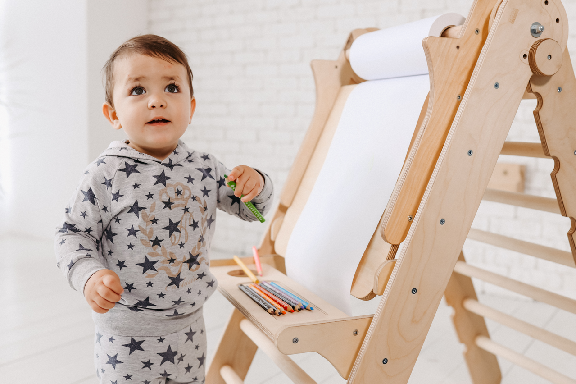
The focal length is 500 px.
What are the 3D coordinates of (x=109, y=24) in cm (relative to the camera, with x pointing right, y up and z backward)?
(-111, 104, -315)

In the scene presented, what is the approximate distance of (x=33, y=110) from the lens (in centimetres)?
333

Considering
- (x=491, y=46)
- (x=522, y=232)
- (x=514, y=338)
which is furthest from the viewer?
(x=522, y=232)

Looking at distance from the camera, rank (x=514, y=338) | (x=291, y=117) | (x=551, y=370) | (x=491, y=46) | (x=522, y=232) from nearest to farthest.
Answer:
(x=491, y=46), (x=551, y=370), (x=514, y=338), (x=522, y=232), (x=291, y=117)

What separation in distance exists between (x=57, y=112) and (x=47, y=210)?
653 millimetres

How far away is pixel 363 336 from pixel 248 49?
8.08ft

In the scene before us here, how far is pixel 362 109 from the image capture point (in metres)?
1.18

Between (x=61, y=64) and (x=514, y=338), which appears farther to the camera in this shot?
(x=61, y=64)

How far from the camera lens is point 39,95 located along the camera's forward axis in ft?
10.8

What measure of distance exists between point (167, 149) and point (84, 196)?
6.9 inches

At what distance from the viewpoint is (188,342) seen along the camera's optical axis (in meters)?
0.95

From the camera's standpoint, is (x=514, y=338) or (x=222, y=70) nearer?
(x=514, y=338)

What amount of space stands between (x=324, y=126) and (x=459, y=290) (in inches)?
24.6

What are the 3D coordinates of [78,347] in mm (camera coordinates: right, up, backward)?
(-746, -554, -1820)

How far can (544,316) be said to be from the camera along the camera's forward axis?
2.16m

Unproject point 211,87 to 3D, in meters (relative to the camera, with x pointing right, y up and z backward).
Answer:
(-0.48, 0.66, -3.20)

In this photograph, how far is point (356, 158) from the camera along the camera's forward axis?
3.68 feet

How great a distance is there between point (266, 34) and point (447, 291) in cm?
200

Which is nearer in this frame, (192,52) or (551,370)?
(551,370)

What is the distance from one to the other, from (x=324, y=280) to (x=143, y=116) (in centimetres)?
48

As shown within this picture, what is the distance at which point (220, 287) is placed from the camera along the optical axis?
1083 millimetres

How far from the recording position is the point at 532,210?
7.37 feet

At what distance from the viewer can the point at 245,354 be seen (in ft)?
4.28
